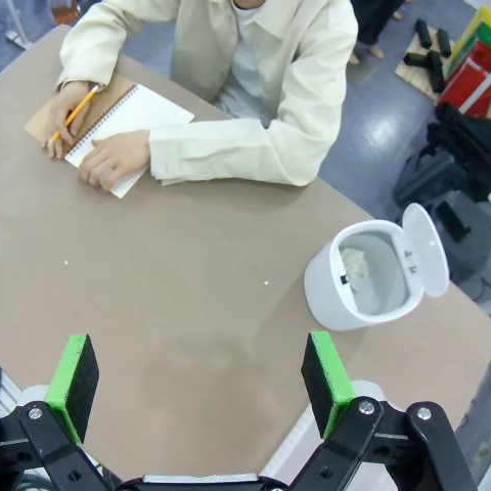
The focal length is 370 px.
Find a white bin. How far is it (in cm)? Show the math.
Pixel: (406, 261)
Edge pixels: (357, 223), (391, 320)
Size in pixels = sqrt((391 - 357)**2 + (320 - 223)**2) = 103 px
Real size ~ 13.5 cm
Distance from the camera = focal length * real size / size in pixels = 370 * 13.5 / 103 = 48.5 cm
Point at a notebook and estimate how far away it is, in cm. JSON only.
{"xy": [126, 107], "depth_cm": 65.2}
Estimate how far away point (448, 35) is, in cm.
212.5
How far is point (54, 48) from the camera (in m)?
0.69
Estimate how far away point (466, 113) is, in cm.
164.9
